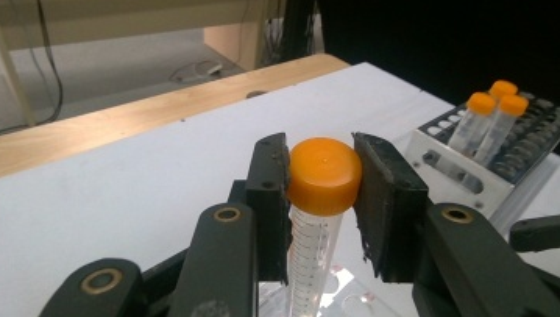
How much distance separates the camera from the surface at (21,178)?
32.1 cm

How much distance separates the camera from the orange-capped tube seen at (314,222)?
10.1 cm

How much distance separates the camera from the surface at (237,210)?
7.4 cm

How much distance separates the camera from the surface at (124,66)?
194.9 cm

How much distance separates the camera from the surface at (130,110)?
46.4 cm

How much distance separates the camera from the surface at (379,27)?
126.8 cm

